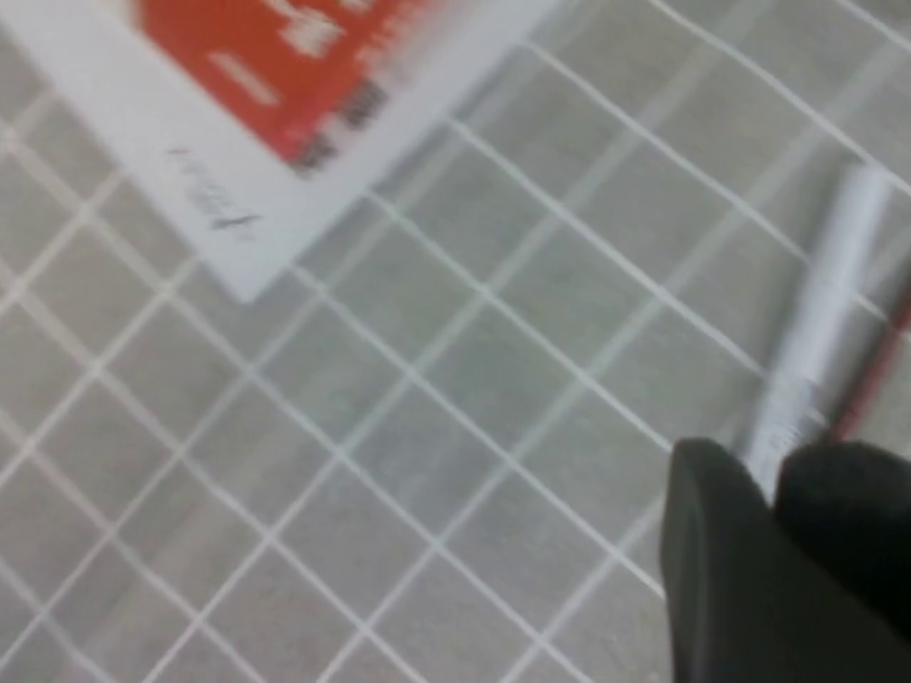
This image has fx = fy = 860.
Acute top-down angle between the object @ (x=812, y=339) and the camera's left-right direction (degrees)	69°
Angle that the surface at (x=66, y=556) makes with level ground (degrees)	0°
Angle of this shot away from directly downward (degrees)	12°
